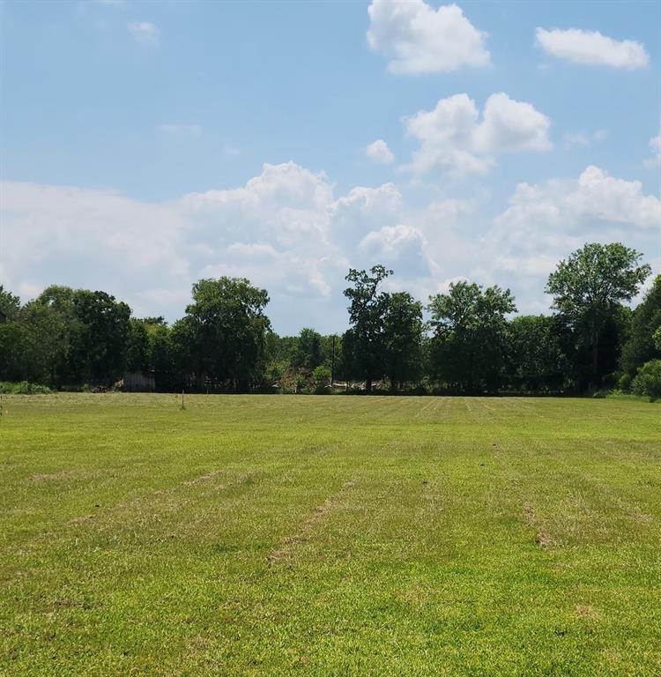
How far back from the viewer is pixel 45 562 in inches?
280

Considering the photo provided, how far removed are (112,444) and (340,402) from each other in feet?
122

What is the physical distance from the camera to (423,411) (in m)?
39.9

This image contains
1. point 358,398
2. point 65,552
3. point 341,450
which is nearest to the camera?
point 65,552

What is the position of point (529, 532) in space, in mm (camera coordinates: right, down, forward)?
(2898, 2834, 8609)

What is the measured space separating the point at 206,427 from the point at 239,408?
637 inches

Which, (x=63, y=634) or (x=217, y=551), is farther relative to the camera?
(x=217, y=551)

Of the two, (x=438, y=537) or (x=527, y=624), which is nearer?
(x=527, y=624)

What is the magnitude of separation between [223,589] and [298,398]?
2254 inches

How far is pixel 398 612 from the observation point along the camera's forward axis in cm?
576

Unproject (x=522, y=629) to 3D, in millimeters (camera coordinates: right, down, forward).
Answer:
(1755, 2667, 5406)

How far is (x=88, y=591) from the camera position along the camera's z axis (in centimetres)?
624

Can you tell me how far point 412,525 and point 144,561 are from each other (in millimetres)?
3897

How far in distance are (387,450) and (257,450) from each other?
3.92 meters

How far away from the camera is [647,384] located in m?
58.8

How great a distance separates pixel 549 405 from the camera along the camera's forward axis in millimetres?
48125

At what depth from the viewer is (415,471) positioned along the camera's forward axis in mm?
13961

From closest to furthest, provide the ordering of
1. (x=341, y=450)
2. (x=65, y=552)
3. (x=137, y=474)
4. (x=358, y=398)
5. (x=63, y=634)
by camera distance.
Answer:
(x=63, y=634) < (x=65, y=552) < (x=137, y=474) < (x=341, y=450) < (x=358, y=398)

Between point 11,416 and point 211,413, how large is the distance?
1032cm

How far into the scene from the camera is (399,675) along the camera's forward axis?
4641mm

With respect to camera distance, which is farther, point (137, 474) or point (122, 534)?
point (137, 474)

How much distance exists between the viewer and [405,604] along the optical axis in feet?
19.5

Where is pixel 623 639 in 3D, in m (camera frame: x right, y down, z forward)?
(2.61, 2.68, 5.26)
